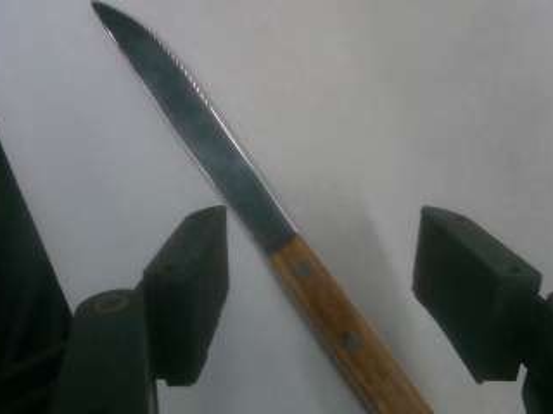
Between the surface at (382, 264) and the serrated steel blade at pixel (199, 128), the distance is 7.9cm.
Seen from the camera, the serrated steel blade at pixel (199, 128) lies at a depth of 13.0cm.
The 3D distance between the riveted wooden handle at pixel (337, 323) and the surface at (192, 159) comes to 7.4cm.
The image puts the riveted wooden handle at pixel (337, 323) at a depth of 11.8cm.
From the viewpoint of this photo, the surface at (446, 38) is 13.2cm away.
